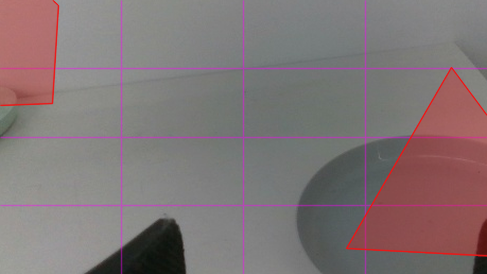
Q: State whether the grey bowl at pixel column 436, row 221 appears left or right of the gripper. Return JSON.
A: {"result": "right"}
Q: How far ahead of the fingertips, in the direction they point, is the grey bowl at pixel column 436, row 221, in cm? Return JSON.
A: {"result_cm": 21.1}
